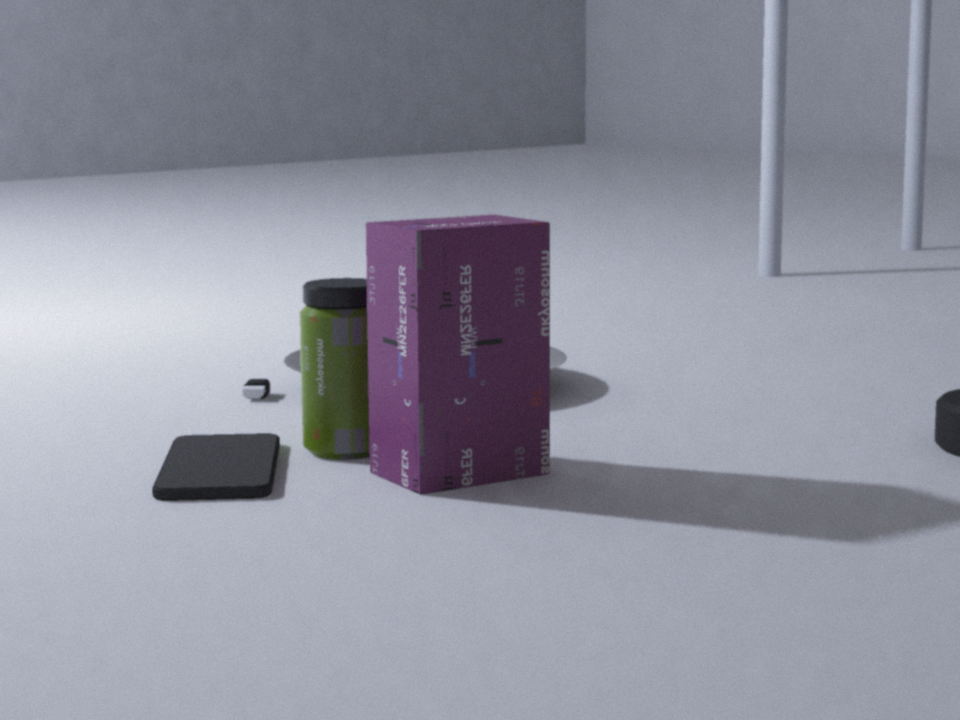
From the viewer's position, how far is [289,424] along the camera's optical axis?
1.247 m

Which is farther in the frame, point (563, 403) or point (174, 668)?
point (563, 403)

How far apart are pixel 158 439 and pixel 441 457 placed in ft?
0.853

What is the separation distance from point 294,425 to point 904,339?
0.667 metres

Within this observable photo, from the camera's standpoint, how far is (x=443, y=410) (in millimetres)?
1040

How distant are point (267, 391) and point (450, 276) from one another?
1.180ft

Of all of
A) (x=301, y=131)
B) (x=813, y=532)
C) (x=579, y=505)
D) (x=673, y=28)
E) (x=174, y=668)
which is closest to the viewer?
(x=174, y=668)

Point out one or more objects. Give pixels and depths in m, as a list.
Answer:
- box (458, 350): 1.039 m
- jar (335, 368): 1.117 m

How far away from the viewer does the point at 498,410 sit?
3.482 feet

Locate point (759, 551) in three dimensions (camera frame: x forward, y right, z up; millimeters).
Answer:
(917, 155, -106)

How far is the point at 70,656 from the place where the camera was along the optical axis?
76.0cm

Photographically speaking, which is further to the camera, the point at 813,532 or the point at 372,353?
the point at 372,353

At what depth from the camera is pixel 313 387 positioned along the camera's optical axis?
1.126m

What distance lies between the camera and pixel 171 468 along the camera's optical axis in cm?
107.8

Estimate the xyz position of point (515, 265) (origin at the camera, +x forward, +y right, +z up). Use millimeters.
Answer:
(1052, 23, 60)

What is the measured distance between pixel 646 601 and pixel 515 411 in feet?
0.849

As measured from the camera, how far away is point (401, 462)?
1.056 metres

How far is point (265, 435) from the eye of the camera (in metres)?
1.173
